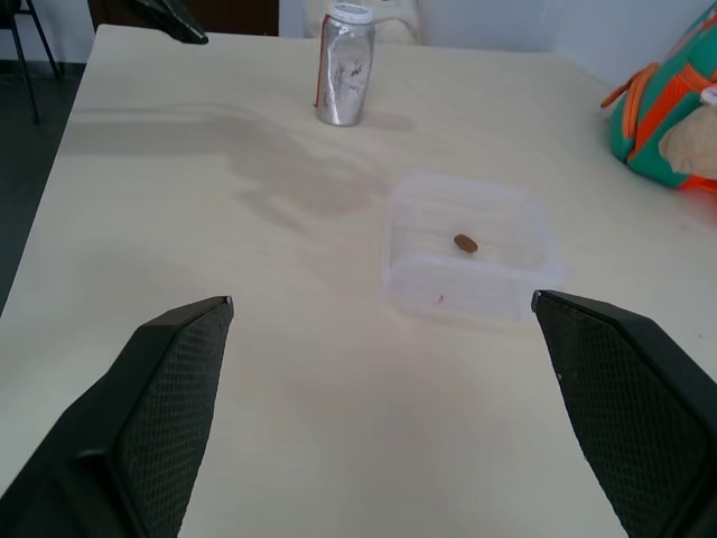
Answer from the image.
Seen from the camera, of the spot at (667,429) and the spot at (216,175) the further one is the spot at (216,175).
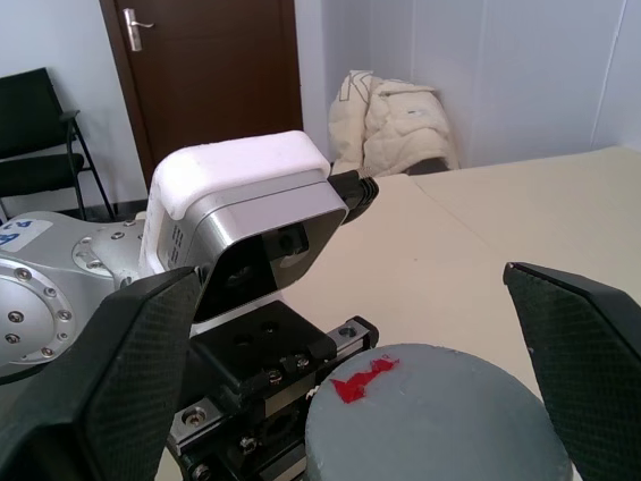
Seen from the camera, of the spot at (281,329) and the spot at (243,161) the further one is the spot at (281,329).
